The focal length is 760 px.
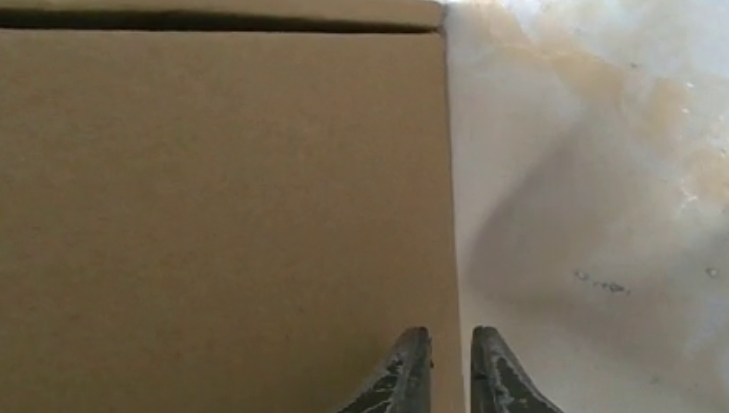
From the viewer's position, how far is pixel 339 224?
137 millimetres

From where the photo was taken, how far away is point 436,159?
15.9 cm

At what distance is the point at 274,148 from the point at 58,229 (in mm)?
36

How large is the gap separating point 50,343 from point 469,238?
90mm

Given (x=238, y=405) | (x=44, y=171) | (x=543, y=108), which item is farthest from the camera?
(x=543, y=108)

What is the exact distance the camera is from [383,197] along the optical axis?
0.478 feet

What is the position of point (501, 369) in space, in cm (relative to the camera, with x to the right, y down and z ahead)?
(2.1, 2.5, 11.6)

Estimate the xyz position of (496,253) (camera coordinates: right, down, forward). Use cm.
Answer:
(2.8, 1.0, 16.1)

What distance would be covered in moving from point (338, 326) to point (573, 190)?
5.3 cm

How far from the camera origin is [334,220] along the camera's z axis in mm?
136

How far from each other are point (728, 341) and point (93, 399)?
10.5 centimetres

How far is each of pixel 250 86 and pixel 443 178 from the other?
0.05 metres

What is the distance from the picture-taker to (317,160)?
0.13 meters

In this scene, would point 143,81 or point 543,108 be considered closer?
point 143,81

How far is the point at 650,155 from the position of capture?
0.443 feet

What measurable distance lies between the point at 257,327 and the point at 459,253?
58mm

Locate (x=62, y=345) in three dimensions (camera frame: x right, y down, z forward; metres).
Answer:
(-0.038, 0.018, 0.103)

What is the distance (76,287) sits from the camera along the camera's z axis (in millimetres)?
104

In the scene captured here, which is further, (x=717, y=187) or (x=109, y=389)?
(x=717, y=187)

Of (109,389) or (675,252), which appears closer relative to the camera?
(109,389)

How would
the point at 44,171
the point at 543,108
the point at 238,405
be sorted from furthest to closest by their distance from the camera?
1. the point at 543,108
2. the point at 238,405
3. the point at 44,171

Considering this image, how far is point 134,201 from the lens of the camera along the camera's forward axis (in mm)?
110

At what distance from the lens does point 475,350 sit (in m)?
0.13
